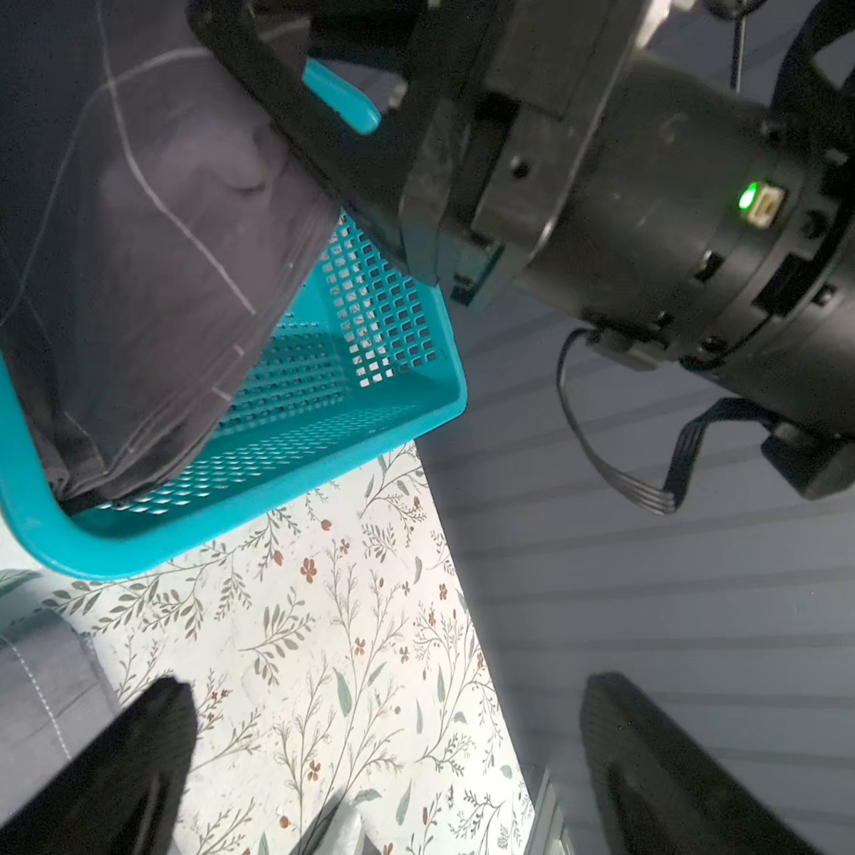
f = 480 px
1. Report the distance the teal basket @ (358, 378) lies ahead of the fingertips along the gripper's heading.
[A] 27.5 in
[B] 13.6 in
[B]
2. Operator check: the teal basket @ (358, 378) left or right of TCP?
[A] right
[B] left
[B]
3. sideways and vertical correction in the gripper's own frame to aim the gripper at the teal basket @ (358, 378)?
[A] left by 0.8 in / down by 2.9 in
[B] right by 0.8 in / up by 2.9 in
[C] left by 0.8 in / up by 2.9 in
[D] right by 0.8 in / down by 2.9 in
[A]
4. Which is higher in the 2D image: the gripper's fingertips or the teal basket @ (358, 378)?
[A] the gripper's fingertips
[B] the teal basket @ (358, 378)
[B]
